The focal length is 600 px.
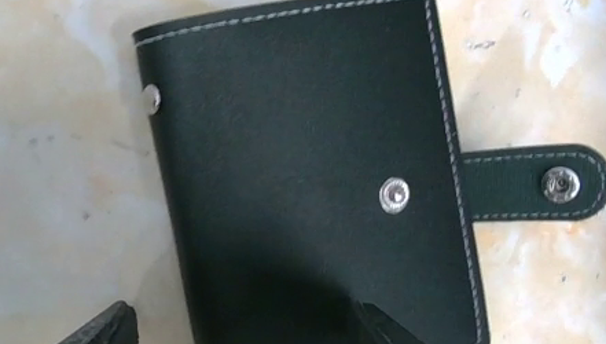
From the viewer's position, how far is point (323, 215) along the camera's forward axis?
147 millimetres

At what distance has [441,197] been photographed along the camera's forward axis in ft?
0.518

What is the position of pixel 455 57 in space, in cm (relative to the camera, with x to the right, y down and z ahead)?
(4.7, -3.5, 19.4)

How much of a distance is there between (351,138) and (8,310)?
9.4cm

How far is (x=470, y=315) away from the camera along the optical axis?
16.1cm

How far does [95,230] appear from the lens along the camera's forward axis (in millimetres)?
146

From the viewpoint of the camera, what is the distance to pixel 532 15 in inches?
8.15

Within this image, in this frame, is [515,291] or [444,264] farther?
[515,291]

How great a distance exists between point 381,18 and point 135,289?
0.092 metres

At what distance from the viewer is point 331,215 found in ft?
0.483

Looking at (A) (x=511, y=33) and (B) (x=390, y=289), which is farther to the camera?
(A) (x=511, y=33)

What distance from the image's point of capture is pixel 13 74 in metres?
0.139

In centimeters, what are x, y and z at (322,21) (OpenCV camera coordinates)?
(0.4, -3.5, 14.7)

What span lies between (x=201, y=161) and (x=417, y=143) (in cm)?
5.5

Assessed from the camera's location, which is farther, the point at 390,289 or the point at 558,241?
the point at 558,241

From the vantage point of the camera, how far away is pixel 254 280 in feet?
0.465

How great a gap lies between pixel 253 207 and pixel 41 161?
0.173 ft

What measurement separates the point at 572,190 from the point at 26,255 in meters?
0.144

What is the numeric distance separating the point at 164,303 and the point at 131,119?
0.160 feet

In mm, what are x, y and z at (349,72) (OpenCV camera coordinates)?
(11, -24, 149)

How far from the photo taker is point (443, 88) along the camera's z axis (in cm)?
15.9
